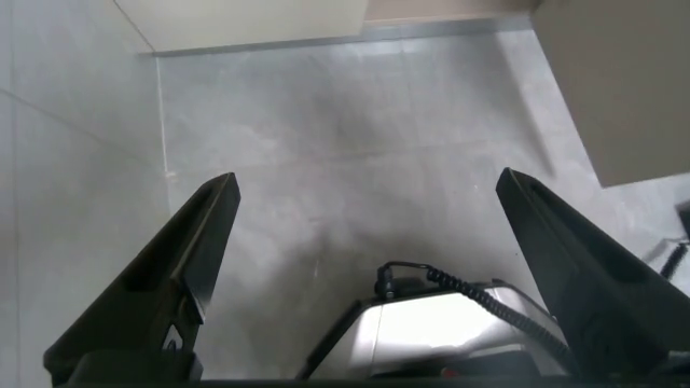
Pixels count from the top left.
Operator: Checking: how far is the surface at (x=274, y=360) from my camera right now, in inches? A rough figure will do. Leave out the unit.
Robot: 28
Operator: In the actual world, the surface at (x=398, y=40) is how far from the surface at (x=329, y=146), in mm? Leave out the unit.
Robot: 304
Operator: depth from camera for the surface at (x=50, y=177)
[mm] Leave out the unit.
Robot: 408
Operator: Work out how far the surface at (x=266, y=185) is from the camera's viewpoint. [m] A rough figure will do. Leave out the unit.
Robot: 0.74
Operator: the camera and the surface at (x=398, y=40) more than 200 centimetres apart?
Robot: nope
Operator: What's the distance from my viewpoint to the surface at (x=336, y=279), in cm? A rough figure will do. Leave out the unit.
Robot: 74
